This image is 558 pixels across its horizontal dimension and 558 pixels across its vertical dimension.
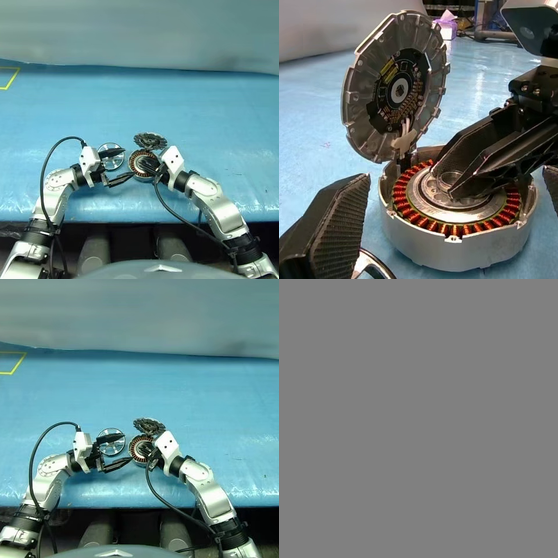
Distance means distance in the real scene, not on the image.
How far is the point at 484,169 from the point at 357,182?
0.244ft

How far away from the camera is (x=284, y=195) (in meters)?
0.192

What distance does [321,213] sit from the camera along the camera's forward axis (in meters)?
0.070

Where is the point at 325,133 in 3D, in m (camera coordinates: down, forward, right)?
(-0.006, 0.282, -0.098)

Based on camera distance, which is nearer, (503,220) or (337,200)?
(337,200)

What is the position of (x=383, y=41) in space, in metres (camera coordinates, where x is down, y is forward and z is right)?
(-0.049, 0.131, -0.017)

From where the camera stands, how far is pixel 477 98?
39.6 cm

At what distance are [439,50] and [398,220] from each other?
0.360 ft

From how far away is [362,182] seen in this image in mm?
96

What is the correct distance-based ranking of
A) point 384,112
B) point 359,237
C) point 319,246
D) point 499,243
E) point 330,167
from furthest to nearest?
point 330,167
point 384,112
point 499,243
point 359,237
point 319,246

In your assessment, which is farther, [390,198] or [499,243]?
[390,198]

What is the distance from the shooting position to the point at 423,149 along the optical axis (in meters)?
0.199

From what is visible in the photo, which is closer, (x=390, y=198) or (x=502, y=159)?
(x=502, y=159)

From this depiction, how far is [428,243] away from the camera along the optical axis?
125mm

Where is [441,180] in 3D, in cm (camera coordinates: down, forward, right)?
(2.6, 16.1, 1.4)

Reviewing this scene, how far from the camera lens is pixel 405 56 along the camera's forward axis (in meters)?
0.153

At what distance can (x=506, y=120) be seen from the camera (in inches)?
6.78

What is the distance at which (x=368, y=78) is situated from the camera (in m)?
0.134

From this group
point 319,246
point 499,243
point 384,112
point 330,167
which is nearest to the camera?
point 319,246

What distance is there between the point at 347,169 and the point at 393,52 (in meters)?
0.119

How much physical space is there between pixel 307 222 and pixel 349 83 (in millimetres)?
74

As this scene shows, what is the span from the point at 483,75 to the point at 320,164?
399mm

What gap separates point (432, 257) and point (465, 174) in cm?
4.7
